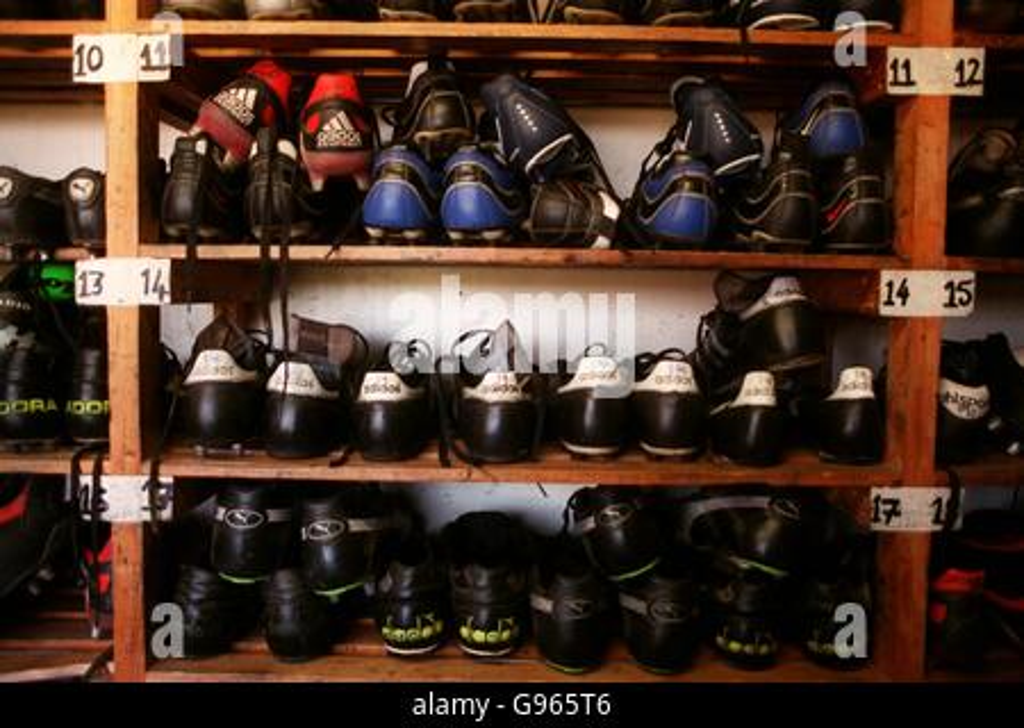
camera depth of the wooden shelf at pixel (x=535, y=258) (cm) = 82
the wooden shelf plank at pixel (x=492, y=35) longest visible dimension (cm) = 73
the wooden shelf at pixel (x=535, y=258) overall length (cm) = 73
